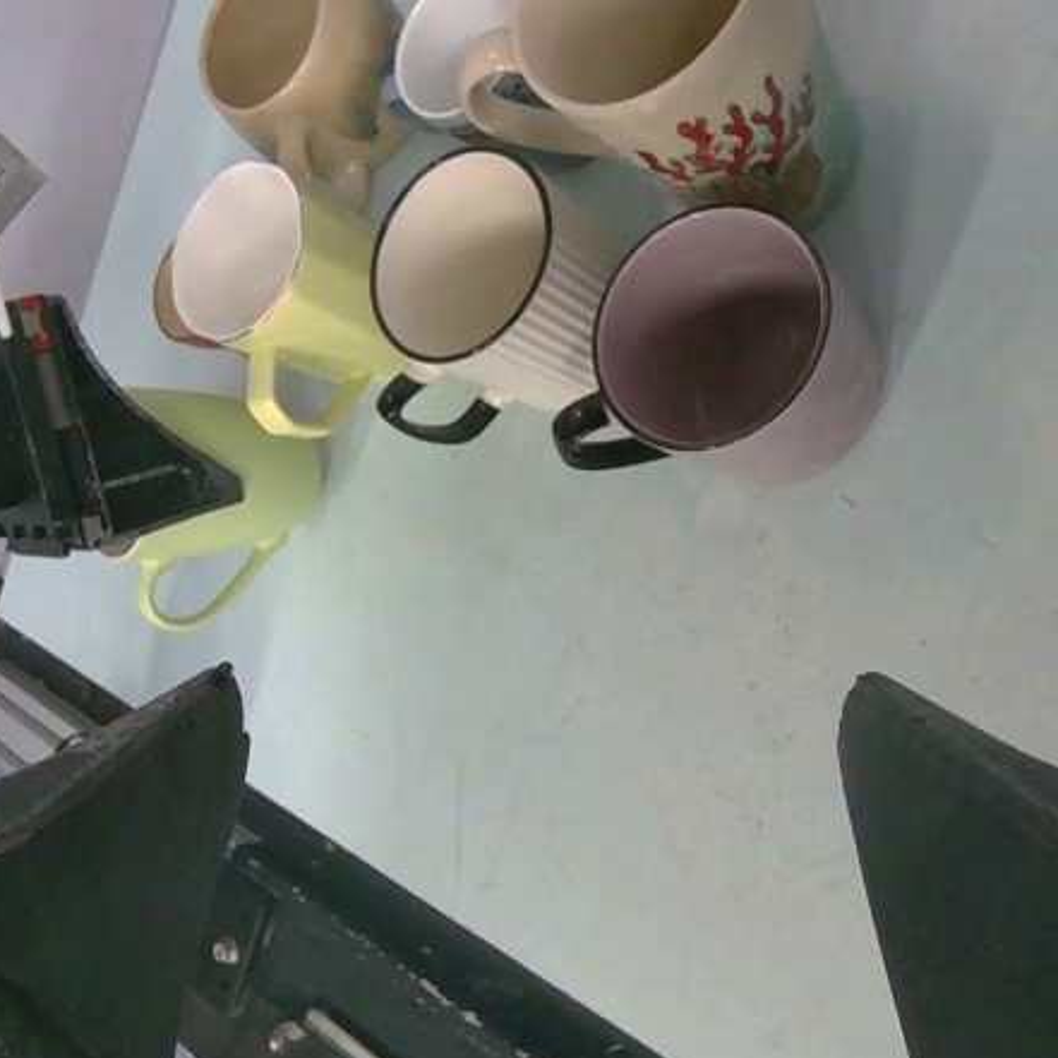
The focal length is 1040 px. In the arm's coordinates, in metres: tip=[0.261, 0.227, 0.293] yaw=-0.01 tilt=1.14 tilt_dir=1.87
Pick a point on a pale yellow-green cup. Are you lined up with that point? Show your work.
Pale yellow-green cup: pixel (269, 274)
Spot straight below the gripper: (954, 721)
Error right in the picture ≈ -0.264 m
Error up in the picture ≈ 0.200 m
Picture right, in the arm's axes = (cos(yaw), sin(yaw)) = (cos(-0.01), sin(-0.01)) = (1.000, -0.010)
Picture up, in the arm's axes = (-sin(yaw), cos(yaw)) = (0.010, 1.000)
Move = error right · picture right + error up · picture up = -0.264 · (1.000, -0.010) + 0.200 · (0.010, 1.000) = (-0.262, 0.203) m
Goal = tip + move = (0.261, 0.227) + (-0.262, 0.203) = (-0.001, 0.430) m
Length of the move = √((-0.262)² + 0.203²) = 0.331 m
Lined up (within 0.02 m)? 0.331 ≥ 0.02, so no
